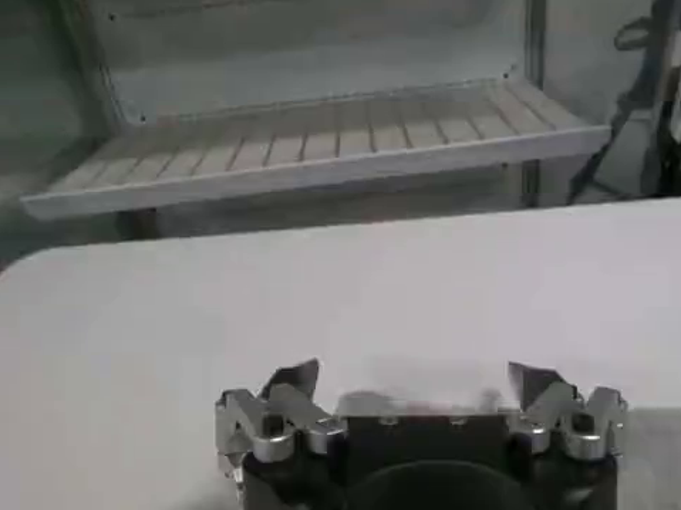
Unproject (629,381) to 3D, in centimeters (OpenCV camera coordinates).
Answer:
(14.3, 6.3, 21.8)

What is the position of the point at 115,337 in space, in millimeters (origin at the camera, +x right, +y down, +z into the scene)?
(-140, 52, 308)

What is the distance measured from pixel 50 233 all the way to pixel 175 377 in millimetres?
668

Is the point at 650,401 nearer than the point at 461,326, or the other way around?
the point at 650,401

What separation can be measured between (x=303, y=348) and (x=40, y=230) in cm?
69.7

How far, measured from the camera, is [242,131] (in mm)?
941

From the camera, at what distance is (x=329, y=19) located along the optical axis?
0.963 m

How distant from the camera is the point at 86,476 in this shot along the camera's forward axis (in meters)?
0.220

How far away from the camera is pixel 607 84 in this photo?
0.996 meters

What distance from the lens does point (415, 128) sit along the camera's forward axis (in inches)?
32.36

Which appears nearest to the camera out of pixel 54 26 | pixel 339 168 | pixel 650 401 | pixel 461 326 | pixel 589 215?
pixel 650 401

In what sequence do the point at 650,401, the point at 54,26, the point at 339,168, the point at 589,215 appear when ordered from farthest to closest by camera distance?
the point at 54,26 > the point at 339,168 > the point at 589,215 > the point at 650,401

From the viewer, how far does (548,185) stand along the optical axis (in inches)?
43.67

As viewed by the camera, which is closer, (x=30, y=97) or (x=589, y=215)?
(x=589, y=215)

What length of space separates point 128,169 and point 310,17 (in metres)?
0.469

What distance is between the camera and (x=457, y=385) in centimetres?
23.3

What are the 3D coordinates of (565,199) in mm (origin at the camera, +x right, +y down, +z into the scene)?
(566, -140, 1133)

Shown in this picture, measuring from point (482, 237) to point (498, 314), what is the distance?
9.2 centimetres

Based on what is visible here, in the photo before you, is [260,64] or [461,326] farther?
[260,64]

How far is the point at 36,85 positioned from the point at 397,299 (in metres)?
0.854

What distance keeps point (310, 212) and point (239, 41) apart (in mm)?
384

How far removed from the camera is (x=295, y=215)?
3.621 ft

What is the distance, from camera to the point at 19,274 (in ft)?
1.310
